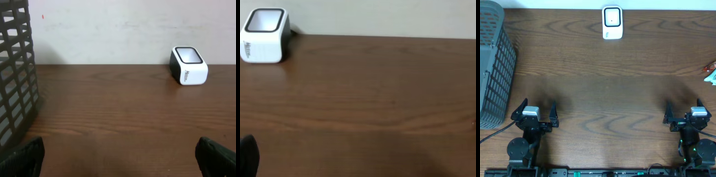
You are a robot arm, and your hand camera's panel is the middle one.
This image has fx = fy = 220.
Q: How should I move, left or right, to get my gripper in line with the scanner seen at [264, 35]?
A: left
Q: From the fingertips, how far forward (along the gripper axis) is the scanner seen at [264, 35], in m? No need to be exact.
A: 0.37 meters
